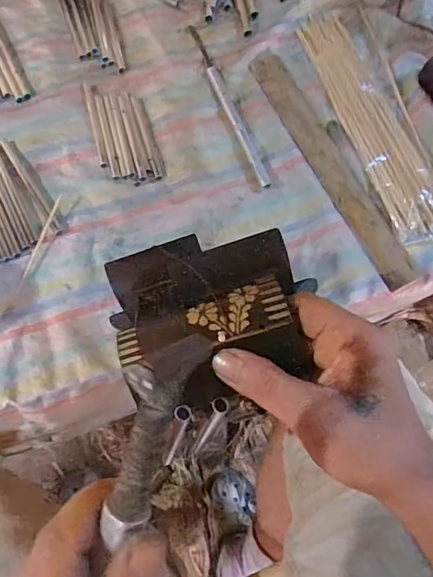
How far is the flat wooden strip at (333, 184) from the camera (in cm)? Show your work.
Edges: (257, 56), (407, 284)
True size parallel to the image plane ≈ 29.0 cm
Size in the image = √((407 − 257)² + (284 − 56)²) = 273 px
Focal length ≈ 490 px
Depth = focal length × true size ÷ size in the image = 490 × 29.0 ÷ 273 = 52.1 cm
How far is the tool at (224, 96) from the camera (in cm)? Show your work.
Edges: (189, 26), (267, 188)
True size parallel to the image plane ≈ 20.0 cm
Size in the image = √((267 − 189)² + (188 − 26)²) = 180 px
Depth = focal length × true size ÷ size in the image = 490 × 20.0 ÷ 180 = 54.4 cm
